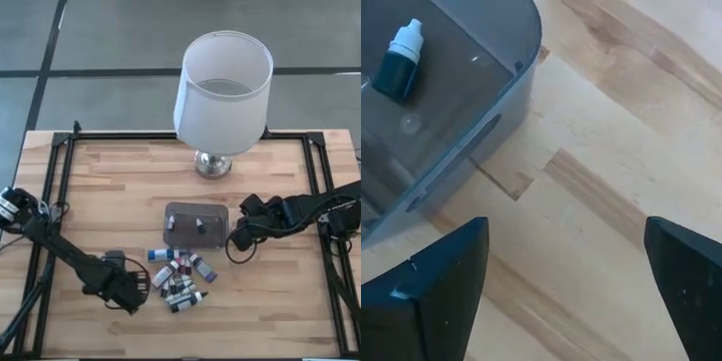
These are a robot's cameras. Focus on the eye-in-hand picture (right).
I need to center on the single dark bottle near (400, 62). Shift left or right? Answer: left
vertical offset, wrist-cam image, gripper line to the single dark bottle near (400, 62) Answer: up: 5.4 cm
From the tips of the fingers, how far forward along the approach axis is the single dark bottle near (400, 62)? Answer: 10.7 cm
